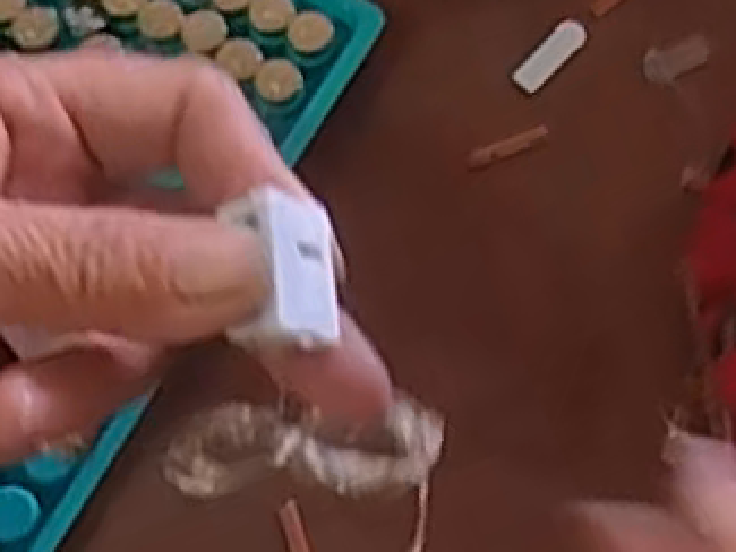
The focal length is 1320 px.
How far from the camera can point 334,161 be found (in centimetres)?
33.5

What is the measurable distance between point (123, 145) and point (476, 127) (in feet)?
0.375

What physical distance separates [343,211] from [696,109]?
0.321 feet

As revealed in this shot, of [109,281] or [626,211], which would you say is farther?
[626,211]

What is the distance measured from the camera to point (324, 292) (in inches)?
9.63

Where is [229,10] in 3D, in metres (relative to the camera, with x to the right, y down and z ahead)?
(-0.035, -0.068, 0.342)

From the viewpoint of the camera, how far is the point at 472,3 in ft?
1.166

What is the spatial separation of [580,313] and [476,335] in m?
0.027

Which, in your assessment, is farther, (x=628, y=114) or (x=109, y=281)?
(x=628, y=114)

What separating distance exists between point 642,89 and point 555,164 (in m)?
0.032

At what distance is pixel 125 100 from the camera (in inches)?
10.24

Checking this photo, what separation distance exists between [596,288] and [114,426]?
0.402 feet

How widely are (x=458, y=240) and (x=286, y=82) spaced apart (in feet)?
0.194

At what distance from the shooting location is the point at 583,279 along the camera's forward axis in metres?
0.332

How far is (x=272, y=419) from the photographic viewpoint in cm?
26.3

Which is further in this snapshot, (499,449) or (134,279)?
(499,449)

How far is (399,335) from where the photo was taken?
0.329 m

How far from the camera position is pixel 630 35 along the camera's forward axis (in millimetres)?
353

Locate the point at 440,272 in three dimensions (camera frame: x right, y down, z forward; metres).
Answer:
(0.018, -0.001, 0.333)

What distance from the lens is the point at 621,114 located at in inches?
13.67

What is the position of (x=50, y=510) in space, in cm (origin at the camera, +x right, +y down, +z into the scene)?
(-7.3, 5.4, 31.0)
